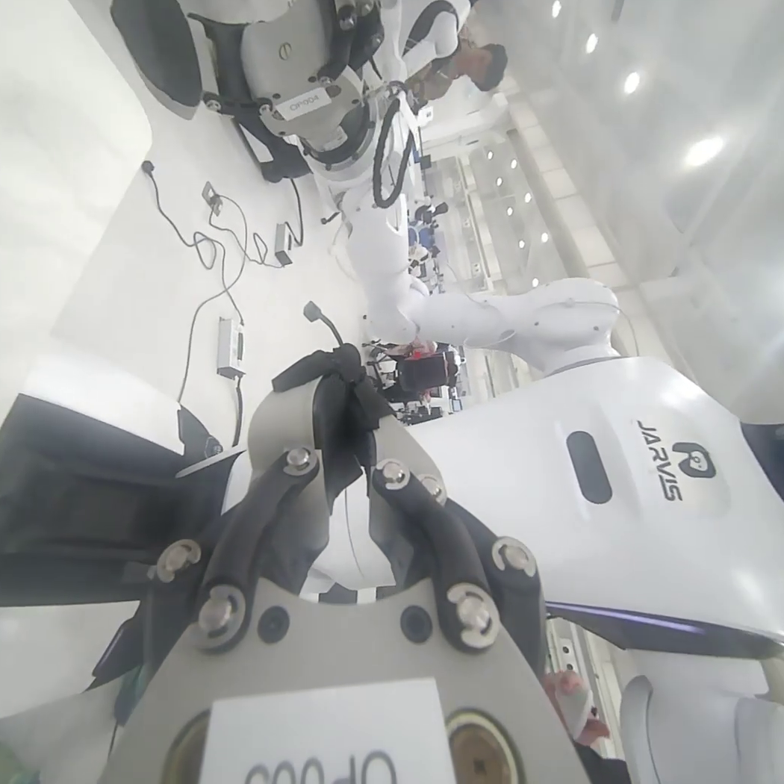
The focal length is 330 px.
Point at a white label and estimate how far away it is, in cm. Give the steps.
Pixel: (383, 733)
Edges: (208, 731), (445, 731)
Size in pixels = 445 - 208 = 237 px
Physical size ≈ 3.4 cm
Depth = focal length × physical size / size in pixels = 330 × 3.4 / 237 = 4.7 cm
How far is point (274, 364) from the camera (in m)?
2.042
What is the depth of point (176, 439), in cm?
83.0
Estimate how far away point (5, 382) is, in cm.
28.2
